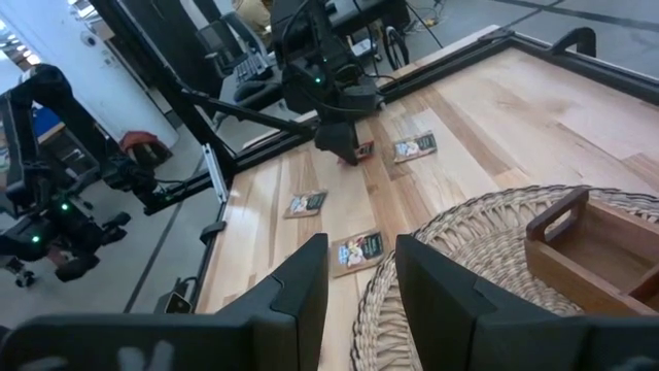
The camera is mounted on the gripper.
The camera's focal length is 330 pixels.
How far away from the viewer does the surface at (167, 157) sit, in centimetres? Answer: 394.7 cm
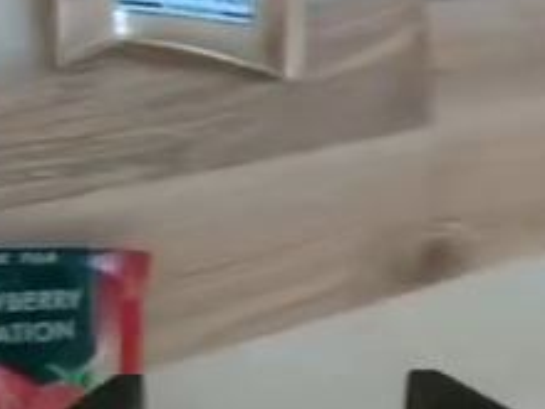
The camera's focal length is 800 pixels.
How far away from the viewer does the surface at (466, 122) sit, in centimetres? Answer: 22.6 cm
